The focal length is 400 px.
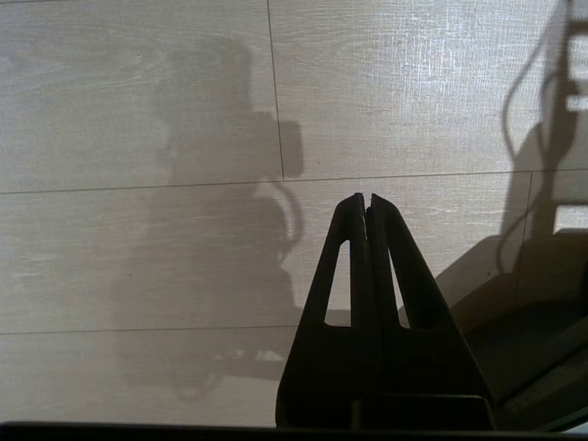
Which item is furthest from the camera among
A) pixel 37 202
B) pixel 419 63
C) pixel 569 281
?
pixel 37 202

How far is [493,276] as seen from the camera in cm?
47.7

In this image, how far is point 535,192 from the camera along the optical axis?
1.432ft

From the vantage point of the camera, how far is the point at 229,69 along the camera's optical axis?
1.404ft

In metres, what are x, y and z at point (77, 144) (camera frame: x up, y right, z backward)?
(0.086, -0.244, -0.476)

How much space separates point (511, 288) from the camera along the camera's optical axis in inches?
18.89

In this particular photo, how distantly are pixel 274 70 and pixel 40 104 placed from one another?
0.864 ft

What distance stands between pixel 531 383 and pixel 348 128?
0.982 feet

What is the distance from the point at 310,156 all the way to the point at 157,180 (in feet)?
0.594

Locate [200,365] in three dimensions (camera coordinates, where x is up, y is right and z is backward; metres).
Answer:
(-0.204, -0.130, -0.572)

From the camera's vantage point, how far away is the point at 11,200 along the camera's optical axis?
20.18 inches

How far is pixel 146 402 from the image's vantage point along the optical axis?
60.6 centimetres

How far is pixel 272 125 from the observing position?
44.3cm

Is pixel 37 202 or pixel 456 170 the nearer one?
pixel 456 170

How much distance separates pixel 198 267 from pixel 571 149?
0.461 metres

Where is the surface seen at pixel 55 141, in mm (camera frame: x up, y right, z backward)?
(90, -270, -478)

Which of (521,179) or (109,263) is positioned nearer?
(521,179)

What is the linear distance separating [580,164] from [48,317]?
0.701 meters

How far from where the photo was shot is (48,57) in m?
0.445

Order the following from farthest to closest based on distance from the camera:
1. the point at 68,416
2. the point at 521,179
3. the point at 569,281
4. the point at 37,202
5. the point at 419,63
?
the point at 68,416
the point at 37,202
the point at 569,281
the point at 521,179
the point at 419,63

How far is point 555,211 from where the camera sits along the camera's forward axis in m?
0.441

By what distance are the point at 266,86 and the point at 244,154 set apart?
78mm

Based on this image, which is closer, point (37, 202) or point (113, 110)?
point (113, 110)
